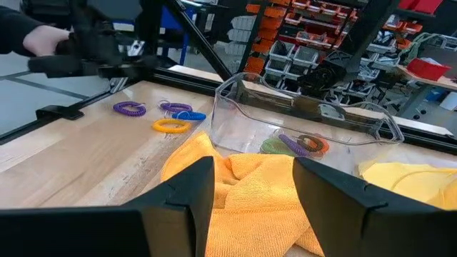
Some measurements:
- up/down in my cam frame to face the cloth at (259,223)
= down
- Report the distance the cloth at (259,223) lies ahead of the fingertips along the gripper's heading. Use inches. Just the number.
= 3.8
- Tell me the sideways distance I'd have to cover to line up with the cloth at (259,223). Use inches. Just the number. Count right as positive.
= 0.9
